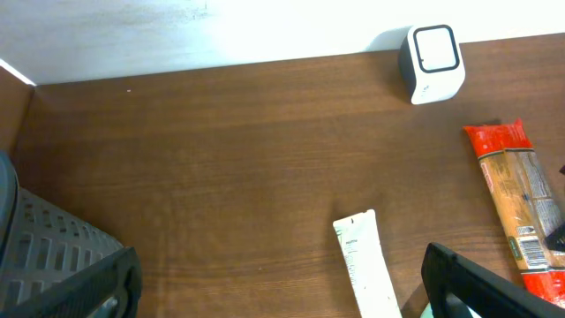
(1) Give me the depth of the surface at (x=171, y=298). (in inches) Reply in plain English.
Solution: The scene depth at the surface at (x=171, y=298) is 17.2 inches.
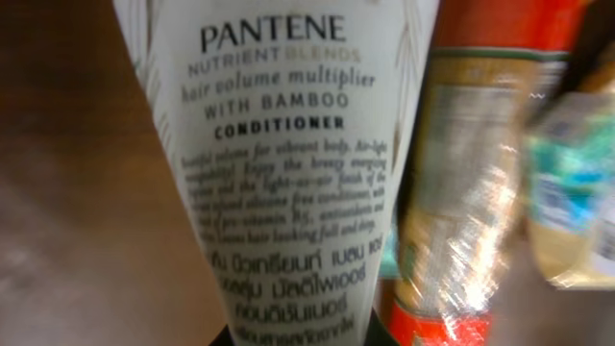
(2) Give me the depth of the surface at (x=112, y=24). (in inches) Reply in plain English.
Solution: The scene depth at the surface at (x=112, y=24) is 6.4 inches.
